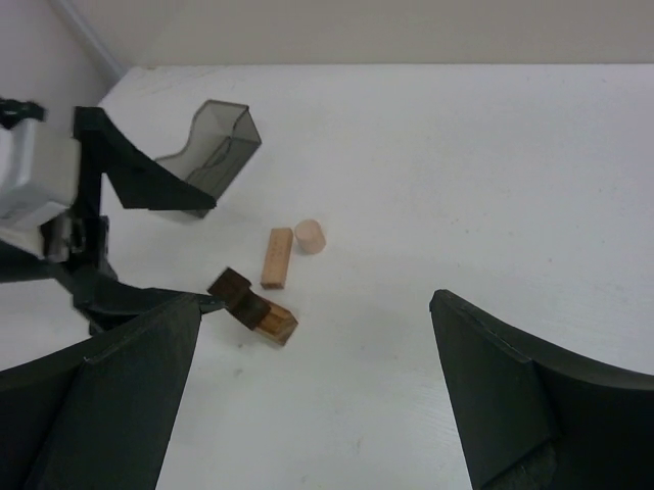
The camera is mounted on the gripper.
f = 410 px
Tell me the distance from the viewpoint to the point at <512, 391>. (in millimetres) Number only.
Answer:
84
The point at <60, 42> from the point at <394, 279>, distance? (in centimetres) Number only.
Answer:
84.2
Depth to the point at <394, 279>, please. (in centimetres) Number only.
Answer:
42.3
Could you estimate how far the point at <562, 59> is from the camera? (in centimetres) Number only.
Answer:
53.9
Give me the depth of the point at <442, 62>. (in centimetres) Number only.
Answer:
60.2
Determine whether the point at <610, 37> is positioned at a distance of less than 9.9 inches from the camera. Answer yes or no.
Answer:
no
